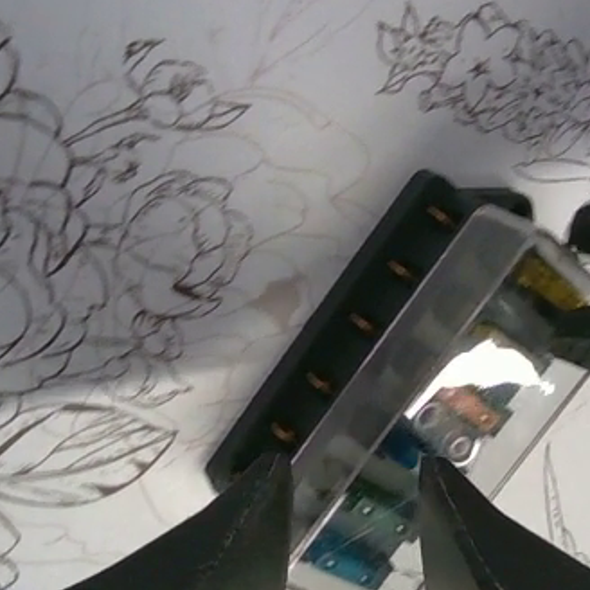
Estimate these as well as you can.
Give me the fingertip distance to the flower-printed table cover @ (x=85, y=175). Measure in cm. 7.8 cm from the fingertips.
